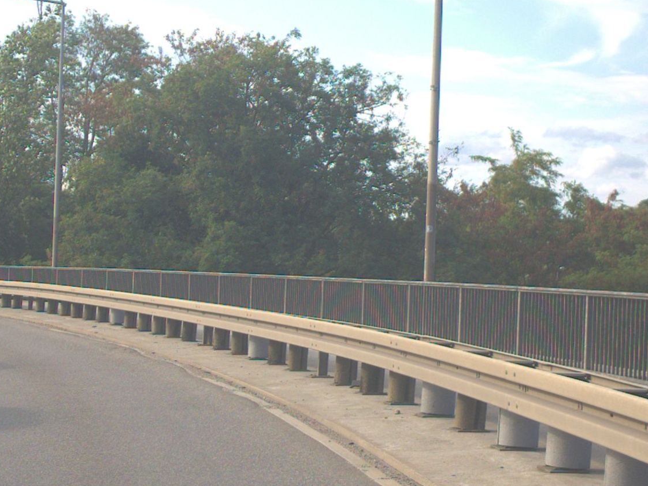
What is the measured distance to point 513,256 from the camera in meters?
63.6

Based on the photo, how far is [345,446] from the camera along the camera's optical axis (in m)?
14.8

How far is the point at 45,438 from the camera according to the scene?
51.1ft

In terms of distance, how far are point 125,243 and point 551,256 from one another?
16.6 m

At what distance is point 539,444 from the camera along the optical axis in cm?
1351

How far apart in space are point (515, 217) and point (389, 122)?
5840mm

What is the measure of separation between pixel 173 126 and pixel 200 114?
882mm

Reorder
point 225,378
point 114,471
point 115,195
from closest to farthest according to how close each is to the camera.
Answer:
point 114,471
point 225,378
point 115,195

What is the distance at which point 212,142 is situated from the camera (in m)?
56.6

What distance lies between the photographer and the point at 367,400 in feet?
60.3

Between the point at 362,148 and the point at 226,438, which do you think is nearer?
the point at 226,438

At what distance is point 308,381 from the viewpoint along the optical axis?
2118cm

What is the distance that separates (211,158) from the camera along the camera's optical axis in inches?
2265

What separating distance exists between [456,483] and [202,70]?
4603 cm

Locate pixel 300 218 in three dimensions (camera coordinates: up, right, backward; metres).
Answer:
(0.71, -0.69, -57.01)

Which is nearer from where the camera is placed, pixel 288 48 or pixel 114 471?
pixel 114 471

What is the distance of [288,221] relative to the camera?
57.7m

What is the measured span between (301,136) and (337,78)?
14.5ft

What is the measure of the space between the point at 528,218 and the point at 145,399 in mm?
51176

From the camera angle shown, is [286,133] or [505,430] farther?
[286,133]

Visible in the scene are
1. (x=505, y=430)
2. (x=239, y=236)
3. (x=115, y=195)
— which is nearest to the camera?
(x=505, y=430)

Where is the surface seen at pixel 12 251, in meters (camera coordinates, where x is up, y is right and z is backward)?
(-0.25, -10.16, -64.24)

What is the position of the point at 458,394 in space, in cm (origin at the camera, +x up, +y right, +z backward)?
(-123, 110, -1615)
